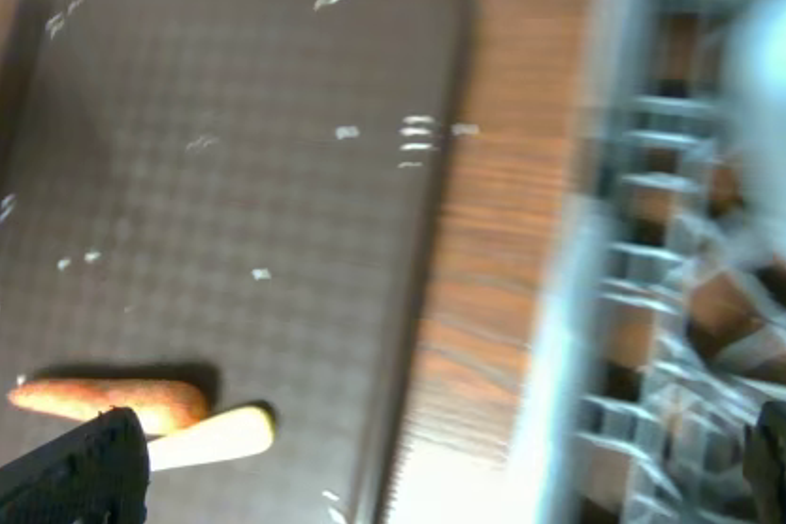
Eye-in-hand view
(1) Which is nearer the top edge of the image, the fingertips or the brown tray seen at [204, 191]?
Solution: the brown tray seen at [204, 191]
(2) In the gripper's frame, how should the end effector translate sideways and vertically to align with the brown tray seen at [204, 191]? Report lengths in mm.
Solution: left 132 millimeters, down 50 millimeters
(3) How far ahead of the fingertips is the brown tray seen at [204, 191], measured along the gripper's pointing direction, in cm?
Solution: approx. 25.2 centimeters
